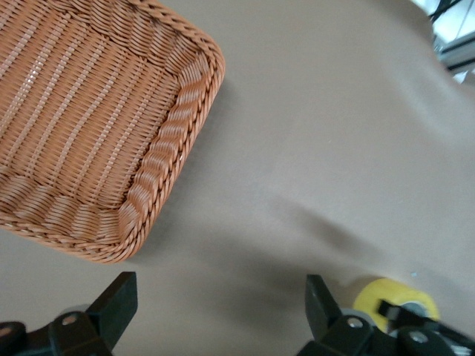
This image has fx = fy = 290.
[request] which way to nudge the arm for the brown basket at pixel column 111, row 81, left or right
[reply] left
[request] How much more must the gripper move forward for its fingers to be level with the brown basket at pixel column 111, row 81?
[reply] 16.5 centimetres
